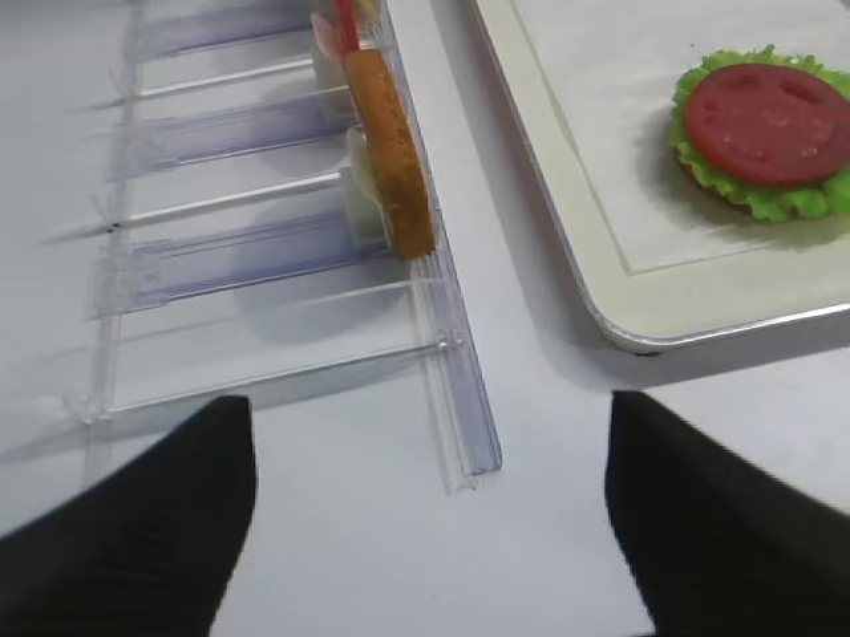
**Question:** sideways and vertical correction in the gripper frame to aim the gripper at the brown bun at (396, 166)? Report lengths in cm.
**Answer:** Left: 1.2 cm, up: 2.0 cm

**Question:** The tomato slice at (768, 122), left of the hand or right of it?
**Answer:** Right

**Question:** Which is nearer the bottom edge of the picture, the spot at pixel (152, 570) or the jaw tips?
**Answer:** The spot at pixel (152, 570)

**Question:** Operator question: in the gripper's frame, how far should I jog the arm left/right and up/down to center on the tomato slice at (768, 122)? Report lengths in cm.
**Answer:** Right: 17.5 cm, up: 2.7 cm

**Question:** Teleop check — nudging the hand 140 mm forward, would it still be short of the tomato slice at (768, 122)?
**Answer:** Yep

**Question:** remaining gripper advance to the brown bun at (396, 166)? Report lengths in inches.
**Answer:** Roughly 6.3 in

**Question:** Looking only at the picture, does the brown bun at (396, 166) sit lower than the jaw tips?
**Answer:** Nope

